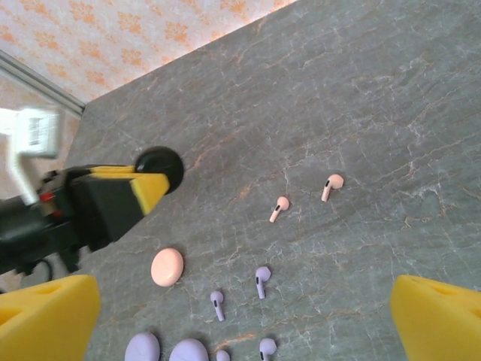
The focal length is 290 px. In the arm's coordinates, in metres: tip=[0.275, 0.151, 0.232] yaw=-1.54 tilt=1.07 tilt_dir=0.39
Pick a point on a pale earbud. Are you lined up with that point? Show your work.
Pale earbud: pixel (334, 182)
Spot straight below the gripper: (379, 321)
Offset right in the picture ≈ -0.015 m
Offset up in the picture ≈ 0.135 m
Picture right, in the arm's axes = (cos(yaw), sin(yaw)) = (cos(-1.54), sin(-1.54)) = (0.031, -1.000)
Picture up, in the arm's axes = (-sin(yaw), cos(yaw)) = (1.000, 0.031)
Move = offset right × picture right + offset up × picture up = -0.015 × (0.031, -1.000) + 0.135 × (1.000, 0.031) = (0.135, 0.019) m
Goal = tip + move = (0.275, 0.151) + (0.135, 0.019) = (0.410, 0.170) m
Length of the move = √(0.135² + 0.019²) = 0.136 m
Lined up (within 0.02 m)? 0.136 ≥ 0.02, so no
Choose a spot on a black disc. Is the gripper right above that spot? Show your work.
Black disc: pixel (158, 159)
Spot straight below the gripper: (379, 321)
Offset right in the picture ≈ -0.143 m
Offset up in the picture ≈ 0.136 m
Picture right, in the arm's axes = (cos(yaw), sin(yaw)) = (cos(-1.54), sin(-1.54)) = (0.031, -1.000)
Picture up, in the arm's axes = (-sin(yaw), cos(yaw)) = (1.000, 0.031)
Move = offset right × picture right + offset up × picture up = -0.143 × (0.031, -1.000) + 0.136 × (1.000, 0.031) = (0.132, 0.147) m
Goal = tip + move = (0.275, 0.151) + (0.132, 0.147) = (0.407, 0.298) m
Length of the move = √(0.132² + 0.147²) = 0.198 m
Lined up (within 0.02 m)? 0.198 ≥ 0.02, so no
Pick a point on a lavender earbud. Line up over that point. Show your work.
Lavender earbud: pixel (263, 274)
Spot straight below the gripper: (379, 321)
Offset right in the picture ≈ -0.107 m
Offset up in the picture ≈ 0.049 m
Picture right, in the arm's axes = (cos(yaw), sin(yaw)) = (cos(-1.54), sin(-1.54)) = (0.031, -1.000)
Picture up, in the arm's axes = (-sin(yaw), cos(yaw)) = (1.000, 0.031)
Move = offset right × picture right + offset up × picture up = -0.107 × (0.031, -1.000) + 0.049 × (1.000, 0.031) = (0.046, 0.109) m
Goal = tip + move = (0.275, 0.151) + (0.046, 0.109) = (0.321, 0.260) m
Length of the move = √(0.046² + 0.109²) = 0.118 m
Lined up already (within 0.02 m)? 0.118 ≥ 0.02, so no
